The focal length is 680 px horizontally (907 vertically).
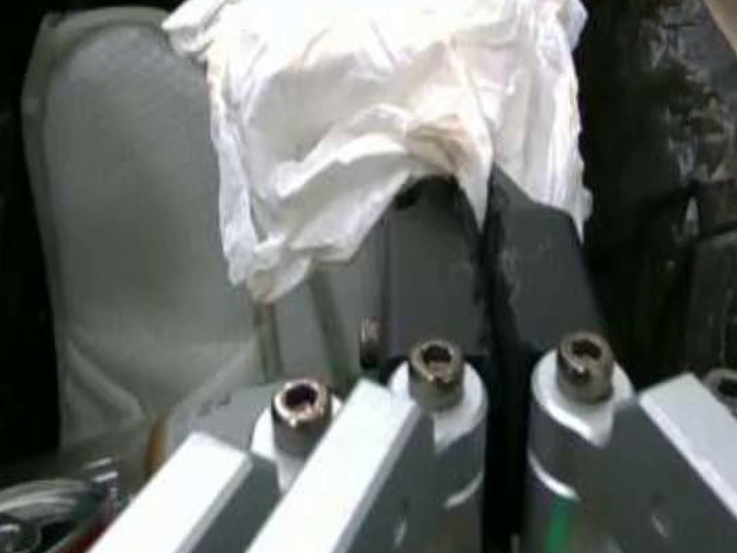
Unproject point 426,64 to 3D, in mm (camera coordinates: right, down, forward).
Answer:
(11, -29, 117)

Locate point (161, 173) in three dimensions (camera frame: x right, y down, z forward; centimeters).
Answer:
(-7.3, -2.8, 24.1)

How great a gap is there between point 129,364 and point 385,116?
0.184 m

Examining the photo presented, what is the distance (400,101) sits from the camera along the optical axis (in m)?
0.118

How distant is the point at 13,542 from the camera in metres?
0.186

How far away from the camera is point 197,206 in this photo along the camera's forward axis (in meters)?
0.247

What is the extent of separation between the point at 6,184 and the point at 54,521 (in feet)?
0.324

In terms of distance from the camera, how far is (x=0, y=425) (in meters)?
0.262

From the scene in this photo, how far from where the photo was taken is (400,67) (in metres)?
0.117

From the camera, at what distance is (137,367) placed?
0.881 feet

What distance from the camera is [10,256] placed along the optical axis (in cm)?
25.1

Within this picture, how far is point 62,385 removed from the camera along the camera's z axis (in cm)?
28.4

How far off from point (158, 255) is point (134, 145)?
0.033m

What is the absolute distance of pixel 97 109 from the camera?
0.232 meters

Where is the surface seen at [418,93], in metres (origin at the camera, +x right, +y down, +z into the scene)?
(0.009, -0.025, 0.118)

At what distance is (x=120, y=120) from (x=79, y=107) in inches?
0.55
